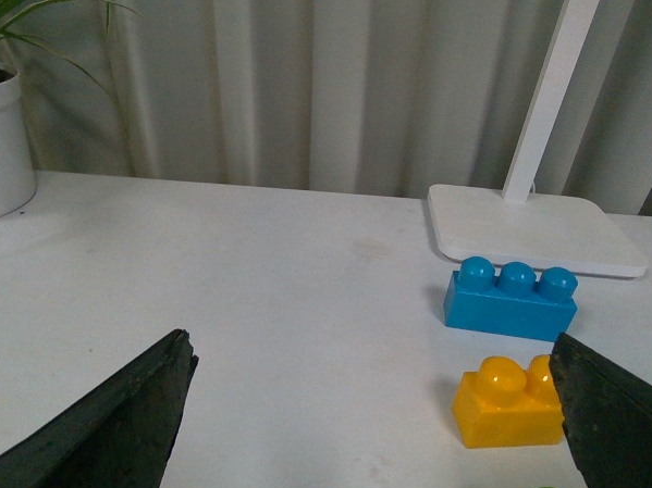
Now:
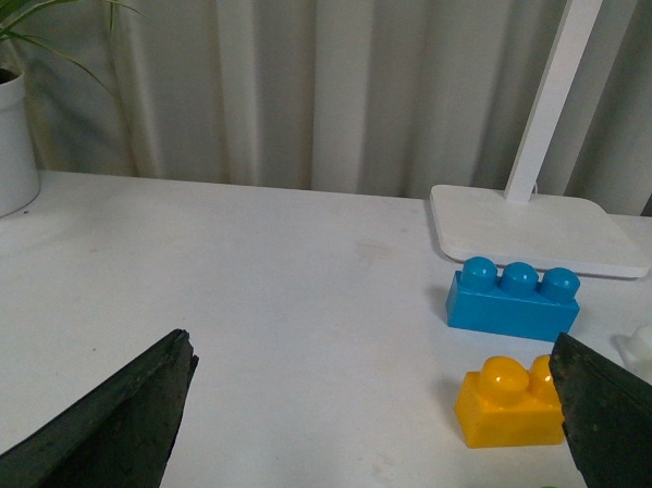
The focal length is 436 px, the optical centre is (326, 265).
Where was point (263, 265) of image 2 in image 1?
[261, 265]
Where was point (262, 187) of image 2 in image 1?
[260, 187]
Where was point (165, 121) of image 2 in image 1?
[163, 121]
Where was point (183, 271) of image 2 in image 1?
[180, 271]
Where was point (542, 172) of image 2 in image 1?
[540, 171]
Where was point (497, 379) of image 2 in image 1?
[495, 379]
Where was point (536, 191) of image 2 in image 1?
[533, 191]
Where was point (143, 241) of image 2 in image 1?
[140, 242]
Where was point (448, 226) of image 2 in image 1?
[446, 226]
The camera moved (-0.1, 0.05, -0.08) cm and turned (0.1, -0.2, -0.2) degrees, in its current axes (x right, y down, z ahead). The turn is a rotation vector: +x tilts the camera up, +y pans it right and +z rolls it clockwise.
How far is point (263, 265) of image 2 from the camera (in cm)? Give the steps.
In image 1: (261, 265)
Lens distortion: small
With the camera's turn undone = (261, 265) rotated by (-0.1, 0.2, 0.2) degrees = (263, 266)
Shift in y = 266 − 265 = 1 px, too small to triangulate
Estimated depth ≈ 44.4 cm
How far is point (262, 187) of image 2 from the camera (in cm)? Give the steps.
In image 1: (260, 187)
Lens distortion: small
With the camera's turn undone = (260, 187) rotated by (-0.1, 0.2, 0.2) degrees = (262, 188)
Shift in y = 188 − 187 = 1 px, too small to triangulate
Estimated depth ≈ 61.5 cm
